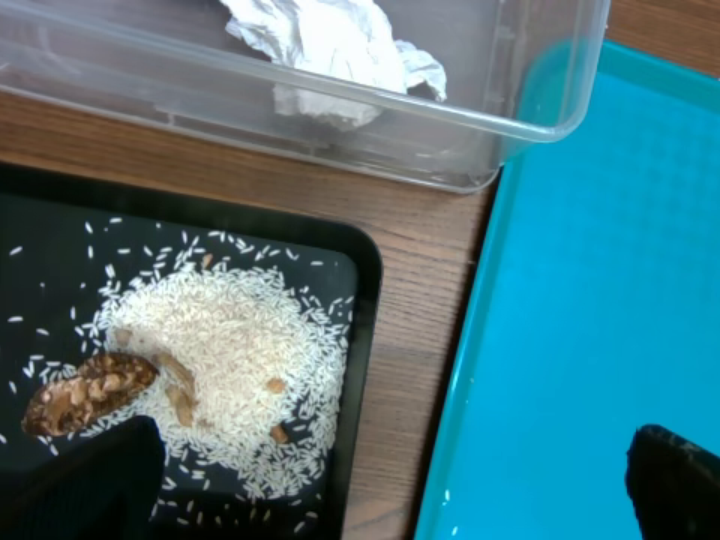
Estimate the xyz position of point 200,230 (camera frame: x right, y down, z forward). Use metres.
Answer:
(-0.092, -0.023, 0.292)

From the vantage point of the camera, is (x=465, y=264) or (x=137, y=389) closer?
(x=137, y=389)

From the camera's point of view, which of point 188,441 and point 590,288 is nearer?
point 188,441

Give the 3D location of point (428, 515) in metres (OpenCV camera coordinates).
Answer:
(0.040, 0.142, 0.278)

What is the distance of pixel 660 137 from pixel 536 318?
0.16 m

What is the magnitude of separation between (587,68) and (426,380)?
0.19m

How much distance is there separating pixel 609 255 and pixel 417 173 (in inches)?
5.46

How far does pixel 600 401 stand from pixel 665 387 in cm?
4.7

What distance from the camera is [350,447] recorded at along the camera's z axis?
10.73 inches

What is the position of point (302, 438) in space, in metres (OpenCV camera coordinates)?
(-0.033, 0.097, 0.284)

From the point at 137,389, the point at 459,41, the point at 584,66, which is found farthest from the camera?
the point at 459,41

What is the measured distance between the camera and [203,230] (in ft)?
0.96

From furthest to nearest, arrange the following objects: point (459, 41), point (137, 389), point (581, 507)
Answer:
point (459, 41) → point (581, 507) → point (137, 389)

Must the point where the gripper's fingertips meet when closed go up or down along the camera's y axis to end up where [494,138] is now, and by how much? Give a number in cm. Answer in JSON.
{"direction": "up", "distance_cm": 9.5}

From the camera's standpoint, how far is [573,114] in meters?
0.21

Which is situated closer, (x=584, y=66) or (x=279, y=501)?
(x=584, y=66)

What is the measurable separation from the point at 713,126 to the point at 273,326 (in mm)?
333

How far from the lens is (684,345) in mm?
307

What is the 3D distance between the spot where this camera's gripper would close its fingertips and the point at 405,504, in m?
0.22

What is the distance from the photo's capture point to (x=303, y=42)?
0.882 feet

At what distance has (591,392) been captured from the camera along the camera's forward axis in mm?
300

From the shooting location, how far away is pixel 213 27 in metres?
0.31

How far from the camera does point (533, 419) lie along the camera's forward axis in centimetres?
29.6

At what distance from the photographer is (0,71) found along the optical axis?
0.29m

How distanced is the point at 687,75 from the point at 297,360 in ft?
1.06

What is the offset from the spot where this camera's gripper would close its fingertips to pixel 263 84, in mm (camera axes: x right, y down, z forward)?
(-50, -119, 132)

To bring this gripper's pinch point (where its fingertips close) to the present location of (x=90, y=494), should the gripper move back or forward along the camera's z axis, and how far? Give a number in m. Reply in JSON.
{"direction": "back", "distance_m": 0.018}
